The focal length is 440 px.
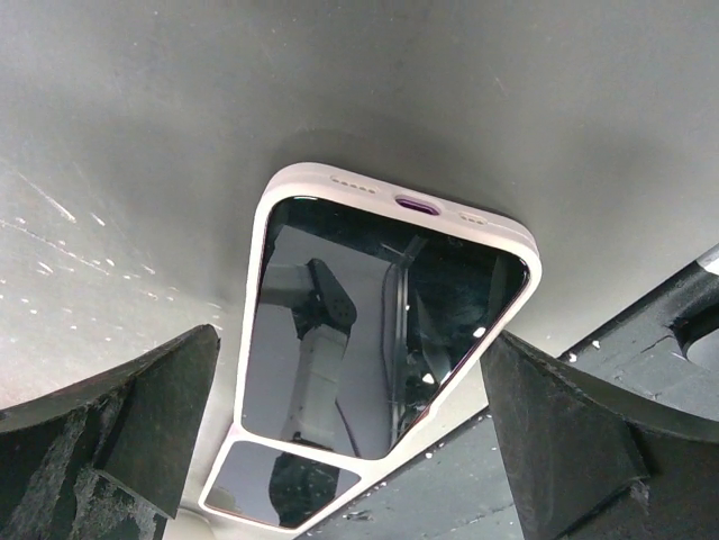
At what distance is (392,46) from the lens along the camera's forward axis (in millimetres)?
88

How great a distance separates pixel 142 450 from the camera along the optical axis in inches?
3.79

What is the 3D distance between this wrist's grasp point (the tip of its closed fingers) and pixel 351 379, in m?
0.020

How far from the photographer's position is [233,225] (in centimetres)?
12.9

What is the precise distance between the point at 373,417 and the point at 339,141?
0.115 meters

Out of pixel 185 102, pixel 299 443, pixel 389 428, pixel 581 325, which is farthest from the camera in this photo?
pixel 299 443

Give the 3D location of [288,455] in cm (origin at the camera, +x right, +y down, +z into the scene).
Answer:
(-3.6, 9.2, 22.2)

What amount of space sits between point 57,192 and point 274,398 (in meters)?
0.105

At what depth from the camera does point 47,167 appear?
4.85 inches

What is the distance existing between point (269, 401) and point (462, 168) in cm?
12.5

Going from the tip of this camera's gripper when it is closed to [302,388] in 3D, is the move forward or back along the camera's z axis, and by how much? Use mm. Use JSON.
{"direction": "forward", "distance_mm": 21}

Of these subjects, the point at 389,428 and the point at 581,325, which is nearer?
the point at 581,325

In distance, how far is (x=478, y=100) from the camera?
9.4 centimetres

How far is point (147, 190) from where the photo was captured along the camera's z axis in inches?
4.88

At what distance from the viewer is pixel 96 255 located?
0.485ft

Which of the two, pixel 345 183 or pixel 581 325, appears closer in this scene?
pixel 345 183

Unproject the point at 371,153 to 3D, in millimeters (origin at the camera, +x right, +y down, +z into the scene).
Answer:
(3, -29, 106)

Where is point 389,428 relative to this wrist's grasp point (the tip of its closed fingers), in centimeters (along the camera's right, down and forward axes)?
(1.6, 4.3, 3.1)

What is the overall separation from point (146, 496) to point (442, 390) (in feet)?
0.314

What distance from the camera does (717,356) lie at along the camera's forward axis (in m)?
0.129

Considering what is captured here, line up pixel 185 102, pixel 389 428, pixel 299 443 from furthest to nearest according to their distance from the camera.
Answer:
pixel 299 443
pixel 389 428
pixel 185 102

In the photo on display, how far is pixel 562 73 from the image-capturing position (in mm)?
87

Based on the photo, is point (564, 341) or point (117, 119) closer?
point (117, 119)

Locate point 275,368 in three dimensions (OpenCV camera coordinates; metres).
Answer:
(-0.031, 0.035, 0.162)

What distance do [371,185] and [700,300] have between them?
3.90 inches

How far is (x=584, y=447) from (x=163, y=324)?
0.491 feet

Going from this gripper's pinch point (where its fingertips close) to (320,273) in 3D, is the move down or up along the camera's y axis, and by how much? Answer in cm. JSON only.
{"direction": "up", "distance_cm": 2.0}
